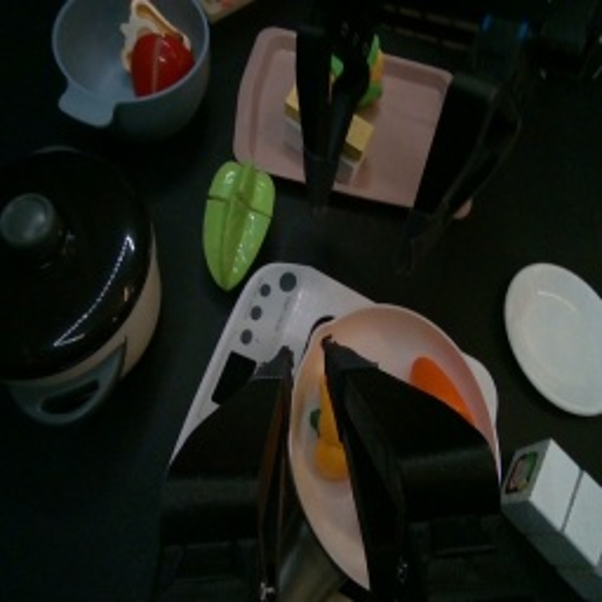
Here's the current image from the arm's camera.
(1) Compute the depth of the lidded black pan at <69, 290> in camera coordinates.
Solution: 192mm
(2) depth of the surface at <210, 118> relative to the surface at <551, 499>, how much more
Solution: 118mm
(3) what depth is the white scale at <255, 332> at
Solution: 257mm
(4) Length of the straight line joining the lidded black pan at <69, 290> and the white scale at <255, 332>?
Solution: 113mm
